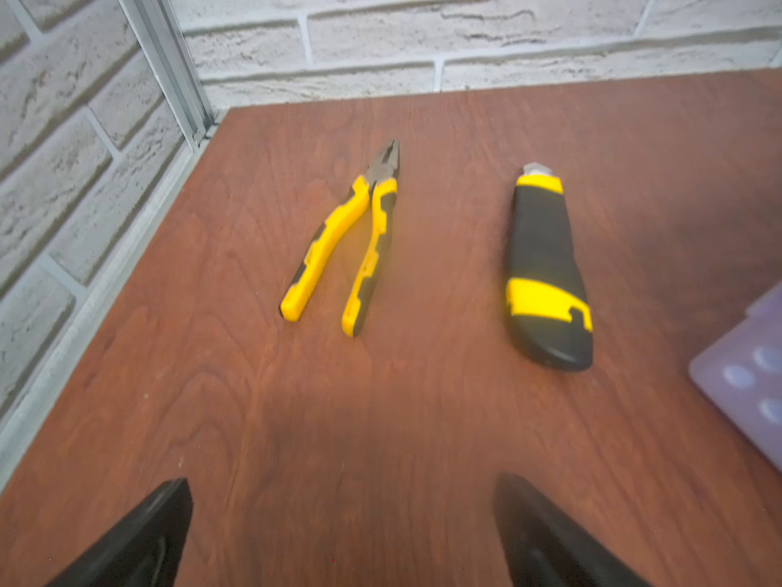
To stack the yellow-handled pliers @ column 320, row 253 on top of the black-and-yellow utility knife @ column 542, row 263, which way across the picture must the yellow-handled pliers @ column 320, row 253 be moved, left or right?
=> right
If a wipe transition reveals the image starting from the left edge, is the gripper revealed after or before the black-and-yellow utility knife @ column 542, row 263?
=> before
